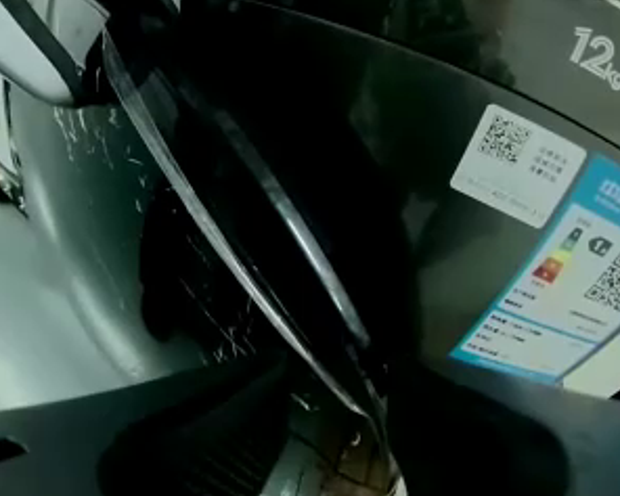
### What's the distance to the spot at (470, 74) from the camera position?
9.2 cm

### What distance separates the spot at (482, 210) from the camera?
11.6 cm

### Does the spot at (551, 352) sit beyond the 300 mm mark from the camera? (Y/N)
N

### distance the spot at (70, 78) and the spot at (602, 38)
19.5 cm

